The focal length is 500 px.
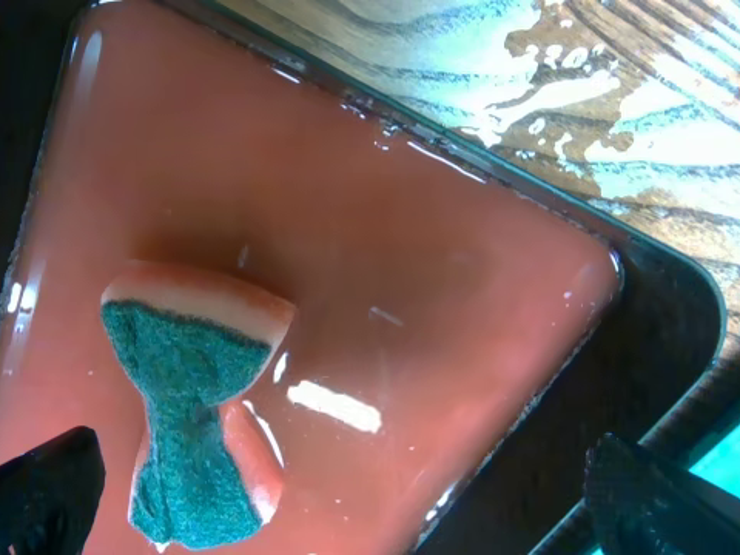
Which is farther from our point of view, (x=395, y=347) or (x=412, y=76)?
(x=395, y=347)

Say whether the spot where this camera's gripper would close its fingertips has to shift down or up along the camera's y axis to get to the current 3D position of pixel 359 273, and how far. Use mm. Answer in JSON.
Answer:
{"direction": "up", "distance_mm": 35}

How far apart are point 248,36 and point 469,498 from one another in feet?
0.56

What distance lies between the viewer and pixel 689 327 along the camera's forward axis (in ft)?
0.43

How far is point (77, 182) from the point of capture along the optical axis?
146 mm

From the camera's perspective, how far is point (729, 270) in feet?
0.54

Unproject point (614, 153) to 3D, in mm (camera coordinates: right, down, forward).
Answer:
(71, -36, 149)

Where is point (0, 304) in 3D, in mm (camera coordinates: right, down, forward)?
(-122, 9, 158)

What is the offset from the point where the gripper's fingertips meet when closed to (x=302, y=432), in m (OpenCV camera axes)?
(-0.020, 0.023, 0.089)

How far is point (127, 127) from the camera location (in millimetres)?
140

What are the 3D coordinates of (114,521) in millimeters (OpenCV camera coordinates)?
(-107, 103, 203)

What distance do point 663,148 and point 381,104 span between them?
0.275 feet

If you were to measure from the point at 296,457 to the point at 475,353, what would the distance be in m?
0.08

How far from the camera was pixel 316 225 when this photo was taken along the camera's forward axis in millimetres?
153

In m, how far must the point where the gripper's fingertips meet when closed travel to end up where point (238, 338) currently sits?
0.06

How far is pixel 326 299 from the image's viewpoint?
6.41 inches

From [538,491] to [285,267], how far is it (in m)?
0.11

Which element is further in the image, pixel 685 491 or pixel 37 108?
pixel 37 108

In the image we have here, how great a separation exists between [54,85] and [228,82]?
4.8 cm

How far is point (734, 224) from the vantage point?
15.8 centimetres

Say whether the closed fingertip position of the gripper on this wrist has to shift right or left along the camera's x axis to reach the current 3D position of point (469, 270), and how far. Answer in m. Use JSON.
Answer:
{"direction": "right", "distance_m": 0.036}

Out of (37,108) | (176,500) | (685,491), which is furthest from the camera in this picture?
(176,500)

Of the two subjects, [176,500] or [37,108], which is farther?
[176,500]

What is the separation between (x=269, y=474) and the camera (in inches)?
6.93

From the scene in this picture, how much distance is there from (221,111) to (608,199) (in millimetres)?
118

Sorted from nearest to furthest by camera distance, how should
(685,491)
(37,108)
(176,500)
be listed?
(685,491) < (37,108) < (176,500)

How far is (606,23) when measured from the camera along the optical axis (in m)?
0.14
